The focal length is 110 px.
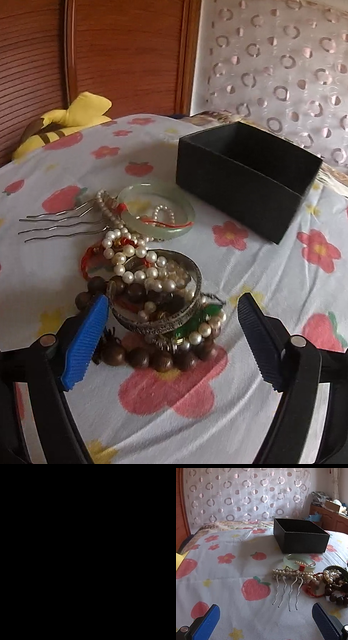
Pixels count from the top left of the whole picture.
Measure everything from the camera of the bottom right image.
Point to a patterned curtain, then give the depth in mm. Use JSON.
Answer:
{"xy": [248, 492], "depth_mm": 1823}

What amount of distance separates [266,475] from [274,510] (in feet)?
2.319

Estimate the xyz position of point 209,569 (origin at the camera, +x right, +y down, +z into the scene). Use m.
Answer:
(-0.113, 0.030, 0.228)

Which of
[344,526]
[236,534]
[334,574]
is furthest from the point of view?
[344,526]

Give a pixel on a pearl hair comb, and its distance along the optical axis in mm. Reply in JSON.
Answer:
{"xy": [288, 573], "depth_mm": 197}

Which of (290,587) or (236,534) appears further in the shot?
(236,534)

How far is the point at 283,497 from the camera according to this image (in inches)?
76.84

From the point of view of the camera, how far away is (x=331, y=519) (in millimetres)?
1575

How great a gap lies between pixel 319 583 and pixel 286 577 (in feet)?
0.204

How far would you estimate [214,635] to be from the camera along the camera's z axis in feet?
0.368

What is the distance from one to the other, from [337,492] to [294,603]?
2.380 metres

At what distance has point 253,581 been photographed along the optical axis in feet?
0.651

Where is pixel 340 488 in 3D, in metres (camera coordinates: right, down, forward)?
(1.457, -1.354, 1.577)

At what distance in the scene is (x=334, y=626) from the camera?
0.057 metres

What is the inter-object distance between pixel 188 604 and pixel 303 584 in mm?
207

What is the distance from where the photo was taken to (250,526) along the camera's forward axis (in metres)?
1.281

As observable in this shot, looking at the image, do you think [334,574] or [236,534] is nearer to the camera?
[334,574]

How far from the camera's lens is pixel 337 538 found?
1.322ft

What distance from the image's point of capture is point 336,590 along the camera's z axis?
0.532ft
